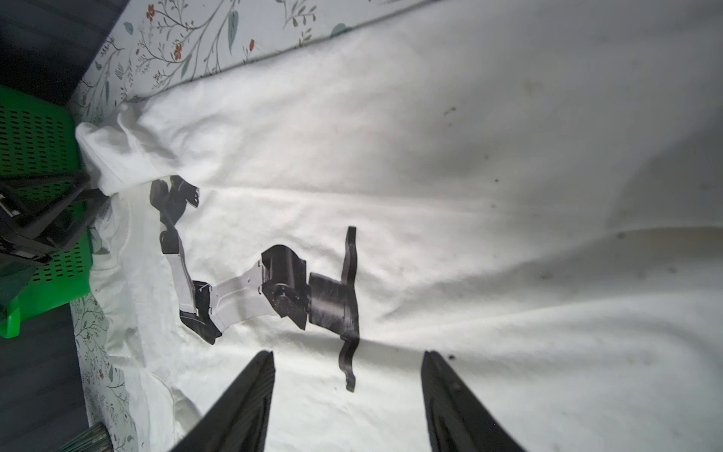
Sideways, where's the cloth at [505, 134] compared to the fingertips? Right: 8.1 centimetres.
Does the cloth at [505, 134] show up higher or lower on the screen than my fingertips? Higher.
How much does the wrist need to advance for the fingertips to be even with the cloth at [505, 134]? 7.0 centimetres.
